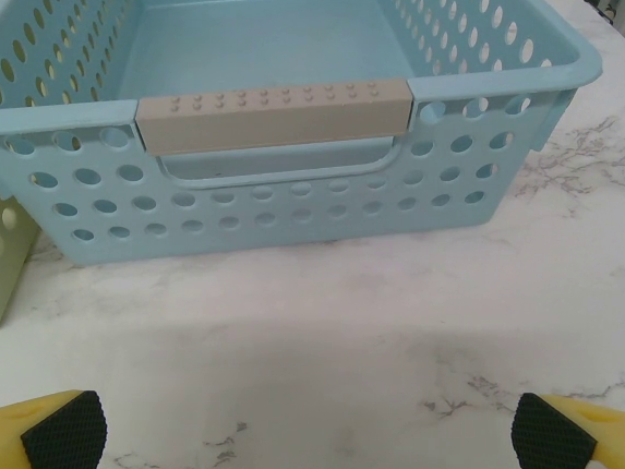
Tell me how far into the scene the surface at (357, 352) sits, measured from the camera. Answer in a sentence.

The camera is separated from the surface at (357, 352) by 164 millimetres.

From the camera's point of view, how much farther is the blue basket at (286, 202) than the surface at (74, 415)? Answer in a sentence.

How much farther the blue basket at (286, 202) is than the surface at (74, 415) from the camera: 83 millimetres.

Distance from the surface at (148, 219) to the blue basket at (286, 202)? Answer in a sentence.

The blue basket at (286, 202) and the surface at (148, 219) are 54 millimetres apart.

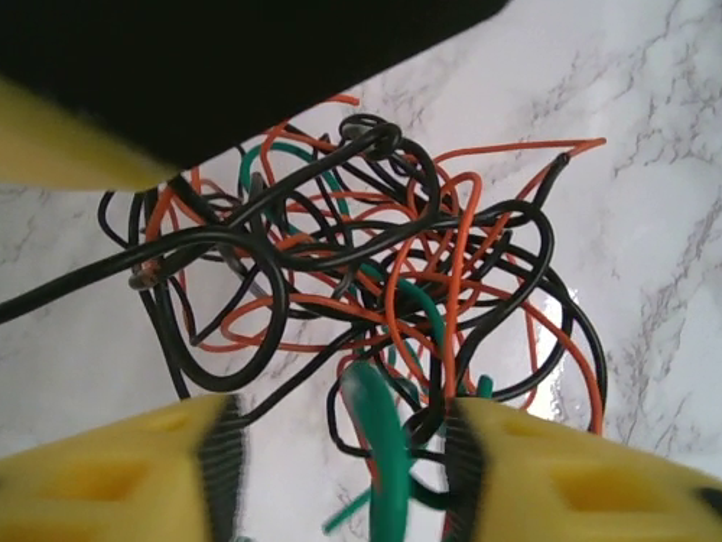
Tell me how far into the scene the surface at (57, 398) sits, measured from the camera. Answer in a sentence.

The camera is separated from the surface at (57, 398) by 230 millimetres.

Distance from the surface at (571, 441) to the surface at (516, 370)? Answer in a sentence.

The surface at (516, 370) and the surface at (571, 441) are 181 millimetres apart.

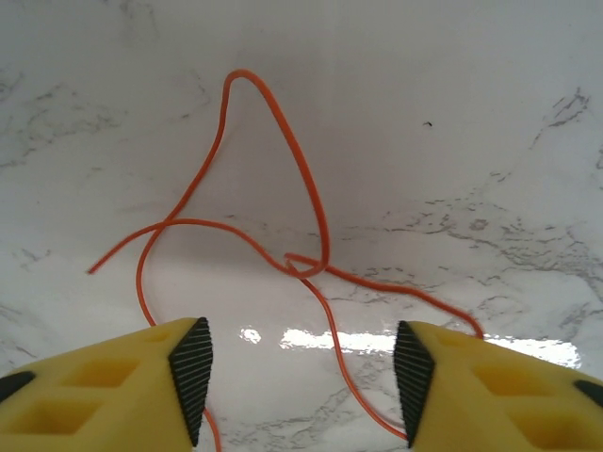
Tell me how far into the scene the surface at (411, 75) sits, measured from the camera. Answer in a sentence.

The camera is separated from the surface at (411, 75) by 117 millimetres.

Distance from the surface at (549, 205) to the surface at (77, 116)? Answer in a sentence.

The surface at (77, 116) and the surface at (549, 205) are 166 millimetres apart.

